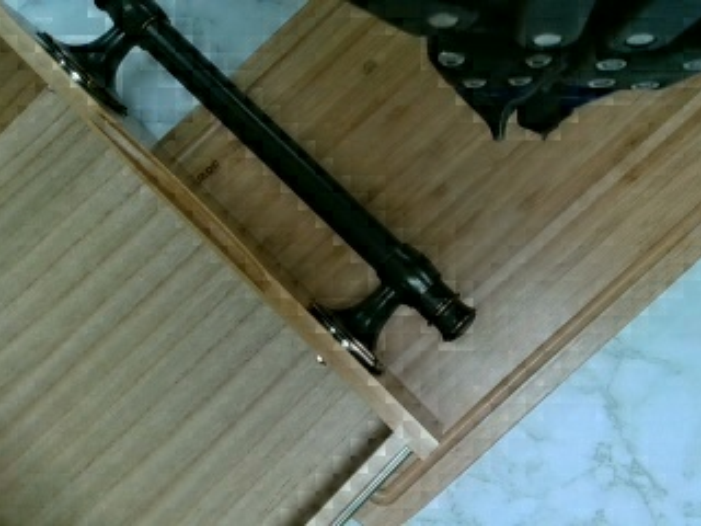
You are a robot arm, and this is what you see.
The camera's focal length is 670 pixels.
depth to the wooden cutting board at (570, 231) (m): 0.419
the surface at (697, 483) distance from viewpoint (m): 0.400
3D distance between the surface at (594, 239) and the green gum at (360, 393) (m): Not in the image.
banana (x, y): Banana not found.
